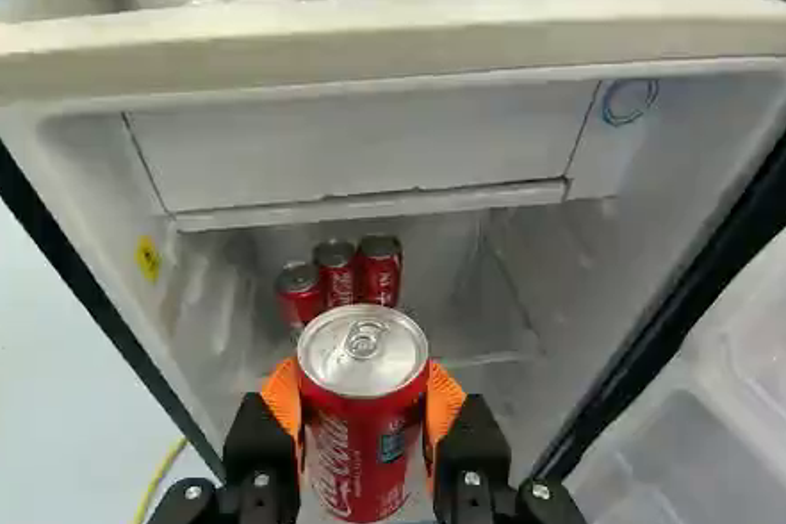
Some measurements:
[request] the upright red can how wide
[reply] 4.2 centimeters.
[request] For this image, determine the depth of the fridge.
[reply] 19.0 centimeters.
[request] Estimate depth: the upright red can.
[reply] 14.9 centimeters.
